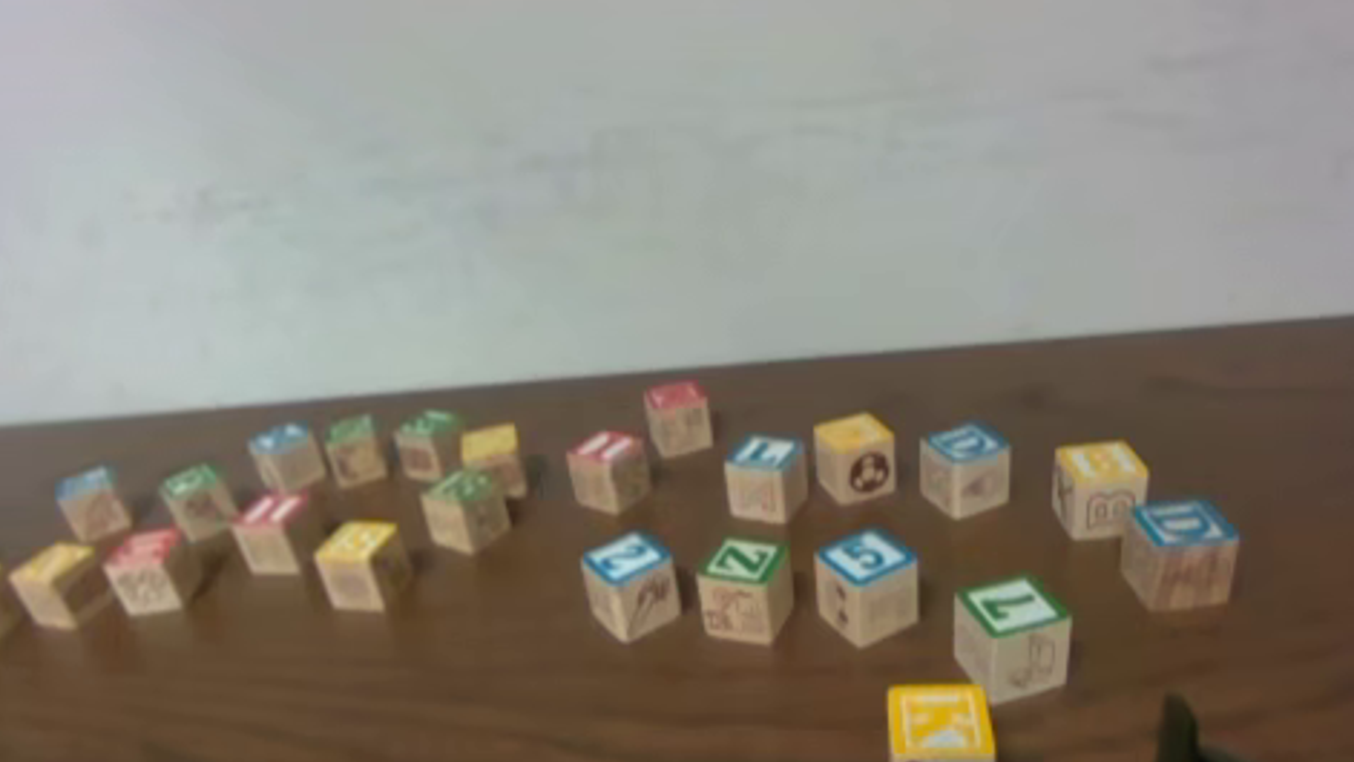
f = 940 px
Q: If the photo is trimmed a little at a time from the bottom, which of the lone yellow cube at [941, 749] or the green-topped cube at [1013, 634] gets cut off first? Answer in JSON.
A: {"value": "the lone yellow cube"}
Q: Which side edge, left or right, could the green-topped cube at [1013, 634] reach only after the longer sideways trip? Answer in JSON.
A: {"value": "left"}
